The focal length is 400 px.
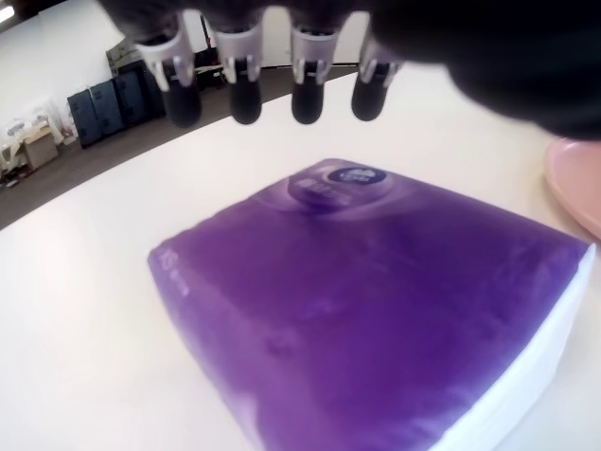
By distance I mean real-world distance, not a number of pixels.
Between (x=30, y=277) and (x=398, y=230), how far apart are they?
0.343 m

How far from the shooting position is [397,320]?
82 mm

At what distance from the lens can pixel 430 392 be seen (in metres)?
0.065

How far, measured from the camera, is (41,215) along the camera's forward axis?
1.480ft

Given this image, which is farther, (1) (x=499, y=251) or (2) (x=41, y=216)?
(2) (x=41, y=216)

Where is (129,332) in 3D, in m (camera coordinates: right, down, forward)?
(-0.098, 0.061, 0.205)

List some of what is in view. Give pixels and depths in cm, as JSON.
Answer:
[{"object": "pack", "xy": [376, 312], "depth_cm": 8.5}]

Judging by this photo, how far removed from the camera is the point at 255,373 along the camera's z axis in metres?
0.081

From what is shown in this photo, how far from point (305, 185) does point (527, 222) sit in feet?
0.270

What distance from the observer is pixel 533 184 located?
24.9 cm

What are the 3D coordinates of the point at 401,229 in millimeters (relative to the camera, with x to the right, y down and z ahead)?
(29, 1, 111)

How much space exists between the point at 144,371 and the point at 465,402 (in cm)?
16.0

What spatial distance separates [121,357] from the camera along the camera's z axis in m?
0.187

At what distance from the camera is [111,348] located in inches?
7.68

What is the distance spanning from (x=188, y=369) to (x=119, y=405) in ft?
0.134

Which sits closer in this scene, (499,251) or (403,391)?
(403,391)

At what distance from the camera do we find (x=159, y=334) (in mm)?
199

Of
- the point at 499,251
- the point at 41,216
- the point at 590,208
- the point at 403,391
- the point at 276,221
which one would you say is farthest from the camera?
the point at 41,216
